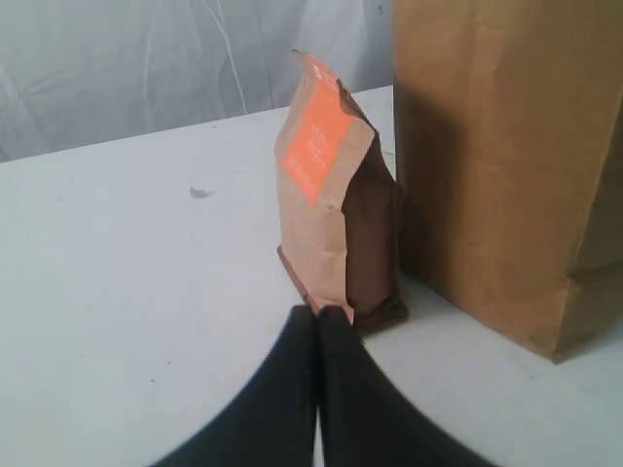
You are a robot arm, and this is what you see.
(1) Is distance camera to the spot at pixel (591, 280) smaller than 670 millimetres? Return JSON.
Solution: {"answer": true}
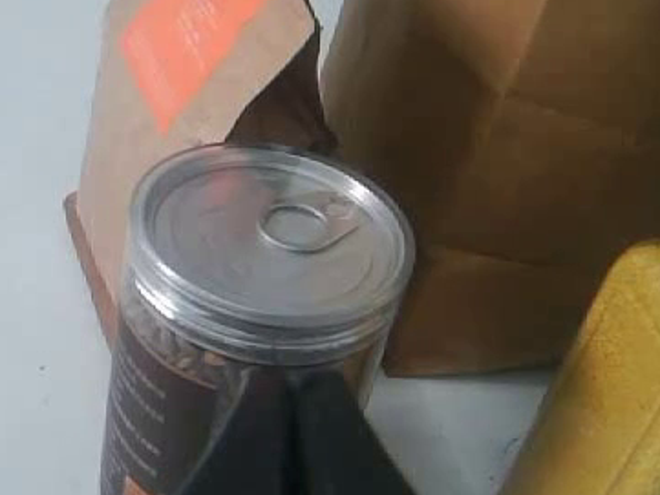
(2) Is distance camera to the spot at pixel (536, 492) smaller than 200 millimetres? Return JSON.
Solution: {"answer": false}
